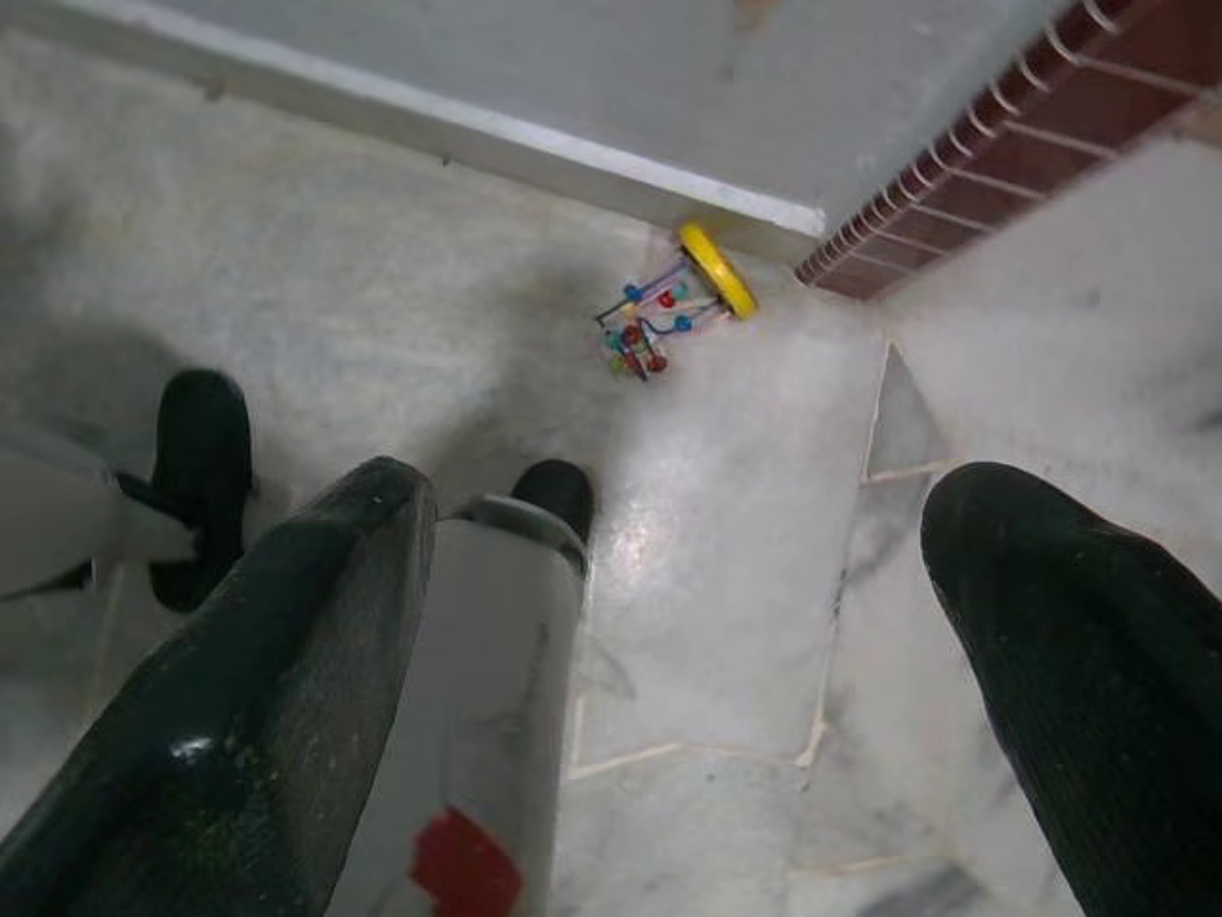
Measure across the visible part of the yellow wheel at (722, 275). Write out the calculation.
Real size ≈ 8.4 cm
Edge pixels: (683, 225), (752, 314)
Size in the image = √((752 - 683)² + (314 - 225)²) = 113 px
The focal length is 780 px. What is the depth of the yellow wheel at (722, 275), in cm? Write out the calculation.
Depth = focal length · real size / size in the image = 780 · 8.4 / 113 = 58.0 cm
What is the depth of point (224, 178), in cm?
62.1
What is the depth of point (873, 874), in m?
0.663
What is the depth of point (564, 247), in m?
0.644
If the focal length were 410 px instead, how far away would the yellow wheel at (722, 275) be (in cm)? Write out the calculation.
Depth = focal length · real size / size in the image = 410 · 8.4 / 113 = 30.5 cm
